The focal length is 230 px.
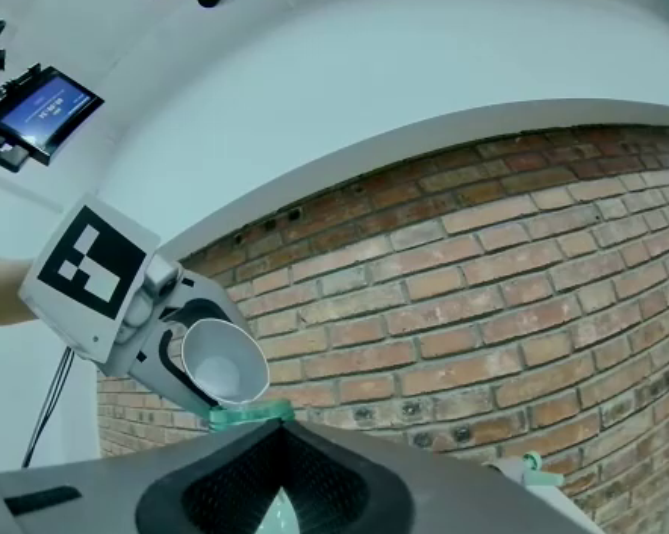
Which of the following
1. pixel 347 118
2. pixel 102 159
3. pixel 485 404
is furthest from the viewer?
pixel 102 159

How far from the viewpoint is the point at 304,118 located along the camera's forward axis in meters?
0.56

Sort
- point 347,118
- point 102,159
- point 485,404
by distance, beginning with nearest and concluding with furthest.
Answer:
point 485,404, point 347,118, point 102,159

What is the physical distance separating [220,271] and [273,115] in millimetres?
495

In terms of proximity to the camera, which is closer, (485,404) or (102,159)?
(485,404)

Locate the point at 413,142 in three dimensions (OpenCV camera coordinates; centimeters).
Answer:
(18.2, -27.6, 49.7)

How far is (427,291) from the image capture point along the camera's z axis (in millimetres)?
464

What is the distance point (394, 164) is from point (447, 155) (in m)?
0.14

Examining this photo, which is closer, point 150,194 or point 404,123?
point 404,123

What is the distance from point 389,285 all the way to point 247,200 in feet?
1.26

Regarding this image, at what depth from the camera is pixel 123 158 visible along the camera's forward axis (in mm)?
1100

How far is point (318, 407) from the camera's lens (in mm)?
423

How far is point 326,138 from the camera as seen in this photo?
0.50 m

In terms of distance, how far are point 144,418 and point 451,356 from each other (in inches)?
38.54

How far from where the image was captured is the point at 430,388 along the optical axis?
0.39 m

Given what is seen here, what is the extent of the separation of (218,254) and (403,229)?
1.766ft

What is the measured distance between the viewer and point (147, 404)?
0.54 m

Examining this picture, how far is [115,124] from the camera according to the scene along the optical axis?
132.8 centimetres

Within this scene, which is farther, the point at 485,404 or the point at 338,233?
the point at 338,233

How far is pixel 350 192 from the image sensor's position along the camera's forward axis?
1.989ft

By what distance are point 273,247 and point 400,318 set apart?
37.2cm

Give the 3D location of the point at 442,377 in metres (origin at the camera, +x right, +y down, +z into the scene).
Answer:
(0.211, 0.197, 0.393)

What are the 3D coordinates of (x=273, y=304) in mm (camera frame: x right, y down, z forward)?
(-151, 93, 546)
